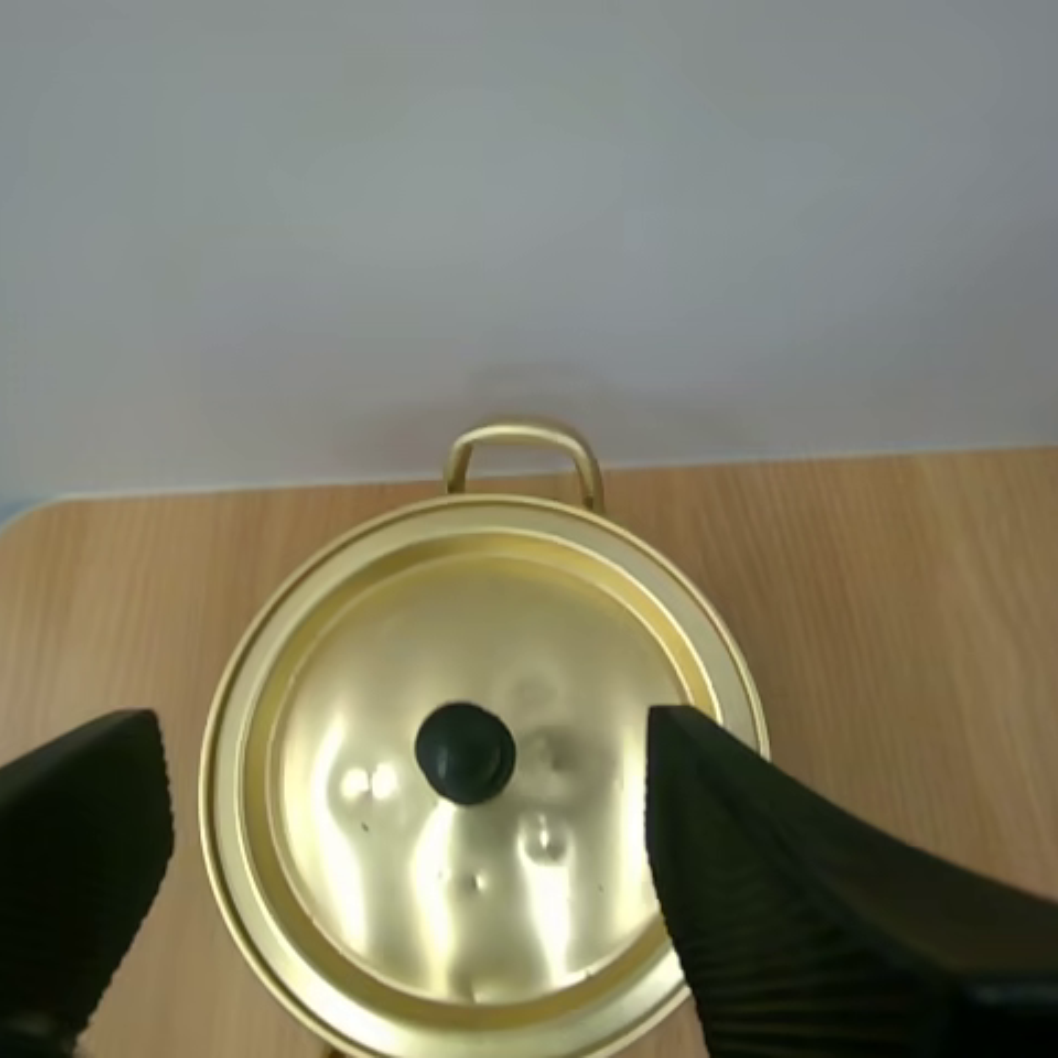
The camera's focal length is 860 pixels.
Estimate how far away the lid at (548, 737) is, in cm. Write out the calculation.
True size ≈ 16.8 cm
Opposite edges: (254, 964), (713, 610)
Size in pixels = √((713 - 254)² + (964 - 610)²) = 580 px
Distance from the camera = focal length · true size / size in pixels = 860 · 16.8 / 580 = 24.9 cm
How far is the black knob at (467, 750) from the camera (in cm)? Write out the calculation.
True size ≈ 2.5 cm
Opposite edges: (433, 785), (499, 719)
Size in pixels = √((499 - 433)² + (785 - 719)²) = 93 px
Distance from the camera = focal length · true size / size in pixels = 860 · 2.5 / 93 = 23.1 cm
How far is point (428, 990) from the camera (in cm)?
23.5
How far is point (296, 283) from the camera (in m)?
0.255
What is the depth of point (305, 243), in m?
0.239
